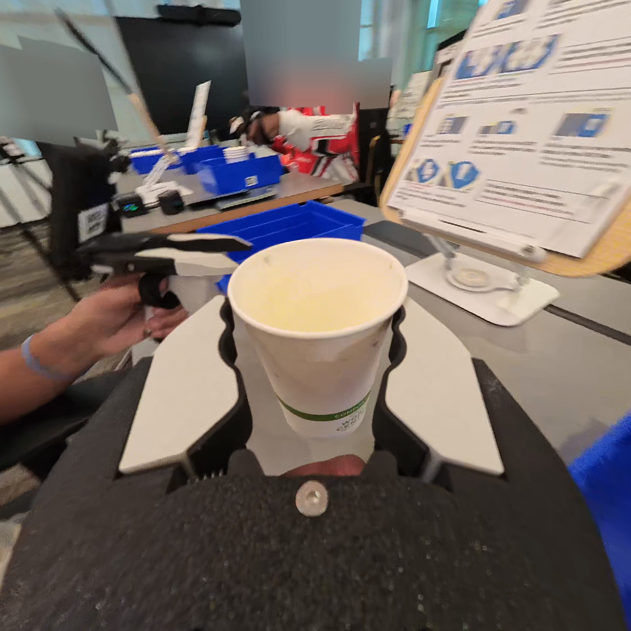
### If you measured from the camera, how much farther would pixel (291, 136) be than pixel (444, 193)? Tell me briefly.
670mm farther.

### If you measured from the camera, how much farther would pixel (216, 127) be than pixel (124, 415)? Tell me briefly.
3340mm farther.

### If you measured from the camera, how much farther would pixel (232, 103) be than pixel (629, 526)? Tell me briefly.
3158mm farther.

### Quick one: depth of the grey desk at (512, 368)? Tell me briefly.
337mm or so.

